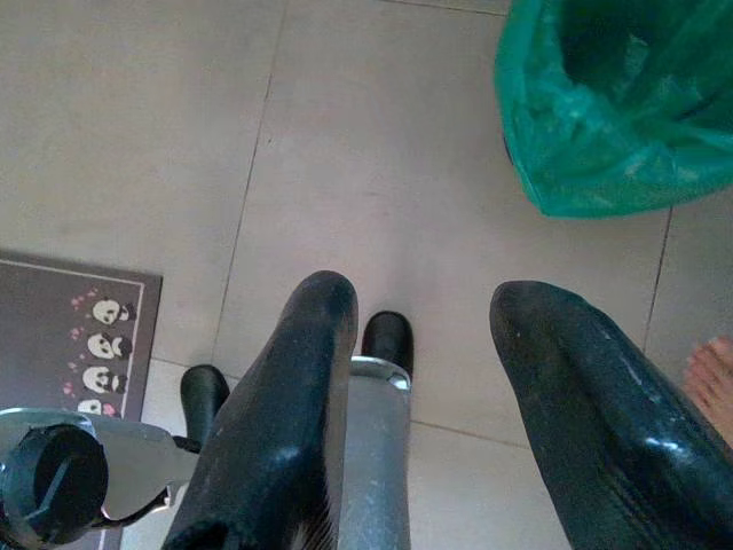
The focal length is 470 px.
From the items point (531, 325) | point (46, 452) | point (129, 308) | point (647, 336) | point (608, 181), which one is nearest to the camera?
point (531, 325)

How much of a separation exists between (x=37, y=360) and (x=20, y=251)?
0.169 m

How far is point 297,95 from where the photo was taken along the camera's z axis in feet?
2.187

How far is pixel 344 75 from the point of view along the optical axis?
2.163ft

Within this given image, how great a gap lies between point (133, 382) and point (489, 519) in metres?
0.539

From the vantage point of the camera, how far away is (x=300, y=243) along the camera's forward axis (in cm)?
65.9

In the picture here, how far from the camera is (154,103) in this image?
27.25 inches

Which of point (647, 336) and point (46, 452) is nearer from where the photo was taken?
point (46, 452)

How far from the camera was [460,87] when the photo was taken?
639 millimetres

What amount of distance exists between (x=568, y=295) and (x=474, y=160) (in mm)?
583

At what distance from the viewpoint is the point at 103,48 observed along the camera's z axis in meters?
0.707

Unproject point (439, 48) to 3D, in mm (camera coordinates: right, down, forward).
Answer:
(102, -309, 644)

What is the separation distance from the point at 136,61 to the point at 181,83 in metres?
0.082

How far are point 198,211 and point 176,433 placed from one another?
324 mm

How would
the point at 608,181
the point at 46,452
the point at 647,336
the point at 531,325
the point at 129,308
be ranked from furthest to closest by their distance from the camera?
1. the point at 129,308
2. the point at 647,336
3. the point at 608,181
4. the point at 46,452
5. the point at 531,325

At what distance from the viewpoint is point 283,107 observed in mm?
668

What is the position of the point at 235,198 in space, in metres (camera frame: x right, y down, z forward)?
(-0.191, -0.103, 0.672)

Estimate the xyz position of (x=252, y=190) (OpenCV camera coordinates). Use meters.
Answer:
(-0.165, -0.115, 0.670)

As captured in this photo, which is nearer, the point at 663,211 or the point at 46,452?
the point at 46,452

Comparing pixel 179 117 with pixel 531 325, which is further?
pixel 179 117

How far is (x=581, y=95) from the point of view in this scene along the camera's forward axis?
382 millimetres

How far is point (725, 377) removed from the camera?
0.472 metres

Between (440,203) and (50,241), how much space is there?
589 mm
